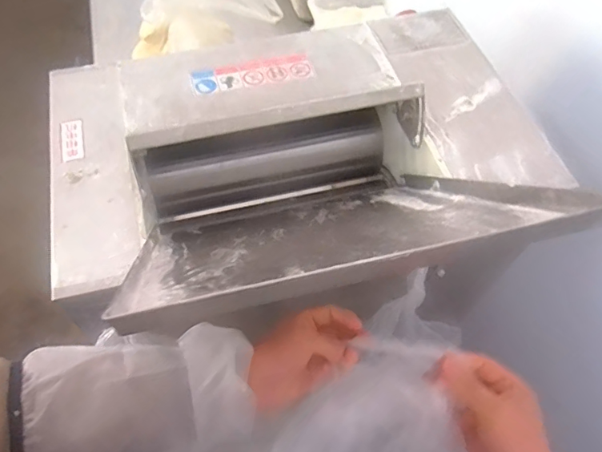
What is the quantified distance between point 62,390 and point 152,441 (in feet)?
0.308

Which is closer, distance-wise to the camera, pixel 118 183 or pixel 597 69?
pixel 118 183

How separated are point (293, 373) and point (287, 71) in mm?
398

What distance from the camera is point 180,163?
642mm

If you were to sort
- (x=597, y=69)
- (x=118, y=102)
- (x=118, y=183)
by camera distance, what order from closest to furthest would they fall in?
(x=118, y=183), (x=118, y=102), (x=597, y=69)

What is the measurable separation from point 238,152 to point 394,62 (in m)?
0.242

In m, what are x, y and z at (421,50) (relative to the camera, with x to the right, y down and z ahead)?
(0.163, -0.237, 0.669)

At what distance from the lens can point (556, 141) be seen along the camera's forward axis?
2.736ft

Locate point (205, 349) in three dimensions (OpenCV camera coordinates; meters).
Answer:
(-0.092, 0.118, 0.423)

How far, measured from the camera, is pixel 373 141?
712 mm

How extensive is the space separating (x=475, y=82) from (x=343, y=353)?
0.400 m

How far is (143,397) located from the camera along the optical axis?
0.378 meters

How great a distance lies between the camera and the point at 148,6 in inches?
41.90

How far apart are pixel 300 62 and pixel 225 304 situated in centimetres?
46.5

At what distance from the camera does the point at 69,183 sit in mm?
513

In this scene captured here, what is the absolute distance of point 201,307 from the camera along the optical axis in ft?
0.846

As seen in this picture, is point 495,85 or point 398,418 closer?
point 398,418

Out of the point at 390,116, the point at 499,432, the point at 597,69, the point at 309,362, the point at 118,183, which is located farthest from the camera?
the point at 597,69

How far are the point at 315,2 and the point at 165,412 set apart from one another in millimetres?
1224

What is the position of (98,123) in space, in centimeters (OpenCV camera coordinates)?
(-25.2, -12.6, 57.2)

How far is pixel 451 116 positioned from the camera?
0.591 metres

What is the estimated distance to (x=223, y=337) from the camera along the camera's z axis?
17.06 inches

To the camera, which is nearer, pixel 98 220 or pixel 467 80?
pixel 98 220
